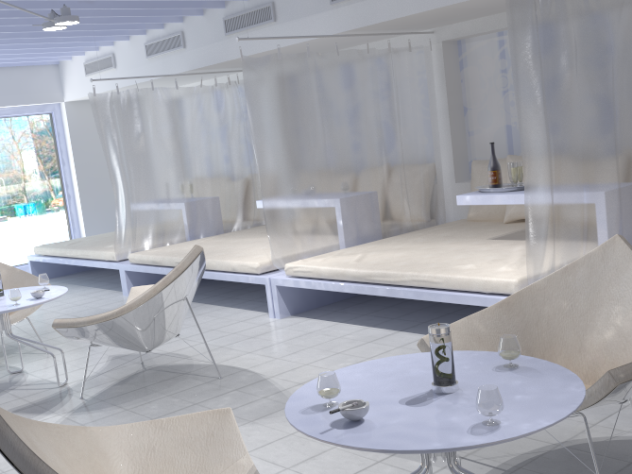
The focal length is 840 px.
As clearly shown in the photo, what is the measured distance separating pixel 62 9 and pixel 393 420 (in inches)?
180

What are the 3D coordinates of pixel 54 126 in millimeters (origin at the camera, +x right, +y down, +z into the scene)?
(-3228, -1357, 10246)

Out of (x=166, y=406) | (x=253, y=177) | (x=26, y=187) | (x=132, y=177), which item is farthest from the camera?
(x=26, y=187)

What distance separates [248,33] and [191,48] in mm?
912

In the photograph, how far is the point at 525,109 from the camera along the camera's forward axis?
4.24 metres

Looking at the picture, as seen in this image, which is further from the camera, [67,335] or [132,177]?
[132,177]

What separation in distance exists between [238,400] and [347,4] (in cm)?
340

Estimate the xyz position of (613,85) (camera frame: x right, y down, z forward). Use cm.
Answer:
(162, -83, 463)

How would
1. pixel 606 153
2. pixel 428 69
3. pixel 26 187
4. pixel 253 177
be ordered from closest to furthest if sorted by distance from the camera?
pixel 606 153 → pixel 428 69 → pixel 253 177 → pixel 26 187

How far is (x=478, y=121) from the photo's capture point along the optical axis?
7.10m

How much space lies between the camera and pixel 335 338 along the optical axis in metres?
5.22

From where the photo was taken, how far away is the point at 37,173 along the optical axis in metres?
11.8

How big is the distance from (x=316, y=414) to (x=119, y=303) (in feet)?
17.4

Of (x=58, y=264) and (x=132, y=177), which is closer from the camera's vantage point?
(x=132, y=177)

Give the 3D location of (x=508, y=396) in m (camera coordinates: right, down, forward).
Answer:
(0.52, 0.43, 2.26)

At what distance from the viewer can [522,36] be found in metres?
4.16

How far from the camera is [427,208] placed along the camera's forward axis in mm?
7068

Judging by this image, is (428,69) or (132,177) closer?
(428,69)

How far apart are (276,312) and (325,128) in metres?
1.42

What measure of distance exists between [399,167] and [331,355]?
2383 millimetres

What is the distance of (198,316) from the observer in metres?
6.35

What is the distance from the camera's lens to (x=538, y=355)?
3304 millimetres

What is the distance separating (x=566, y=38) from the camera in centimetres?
434
